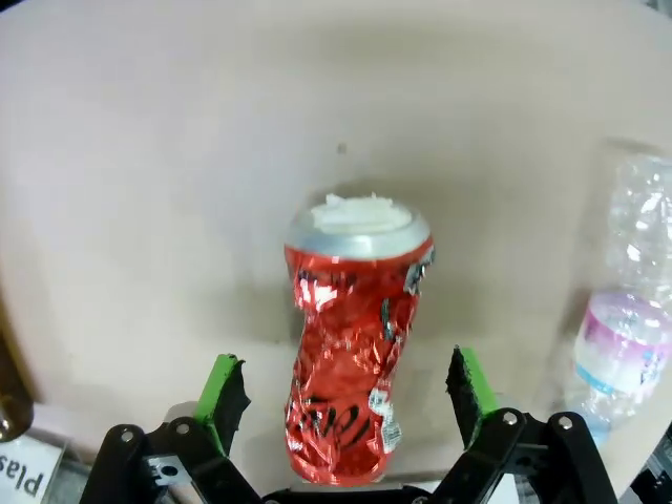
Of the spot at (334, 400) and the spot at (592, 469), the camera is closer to the spot at (592, 469).
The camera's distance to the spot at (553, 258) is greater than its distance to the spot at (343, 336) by 3.2 centimeters.
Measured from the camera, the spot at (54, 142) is 14.7 centimeters away.
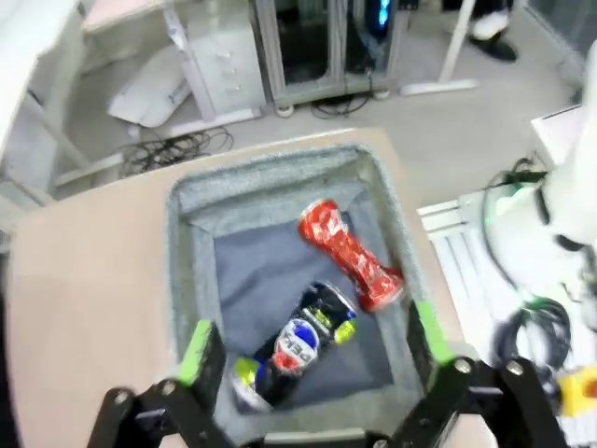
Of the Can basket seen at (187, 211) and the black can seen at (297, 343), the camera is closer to the black can.
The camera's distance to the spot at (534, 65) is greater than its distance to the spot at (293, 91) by 27.2 centimeters.
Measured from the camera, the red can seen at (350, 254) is 32.6 centimeters away.
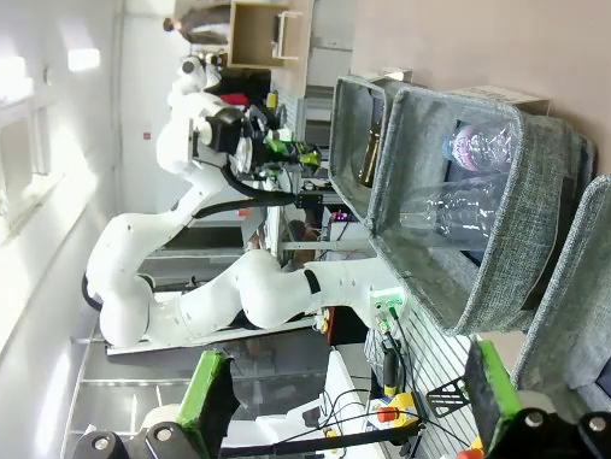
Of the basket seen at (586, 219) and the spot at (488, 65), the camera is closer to the basket seen at (586, 219).
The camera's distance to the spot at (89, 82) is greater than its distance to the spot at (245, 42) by 134.6 centimeters.
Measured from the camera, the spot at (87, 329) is 394.3 centimeters away.
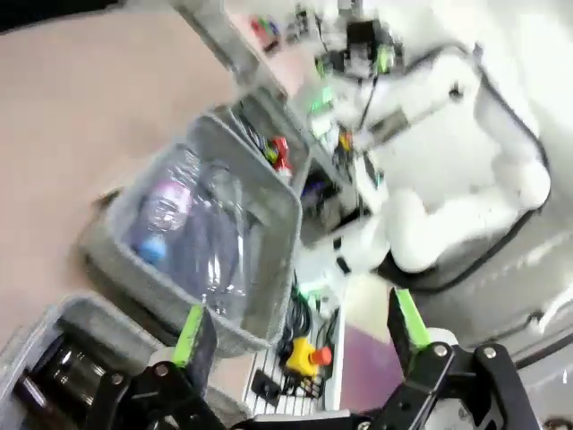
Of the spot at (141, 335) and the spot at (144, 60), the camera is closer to the spot at (141, 335).
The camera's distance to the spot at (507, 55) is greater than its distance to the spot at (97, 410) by 235.8 centimeters.
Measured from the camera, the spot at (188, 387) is 8.9 centimeters away.
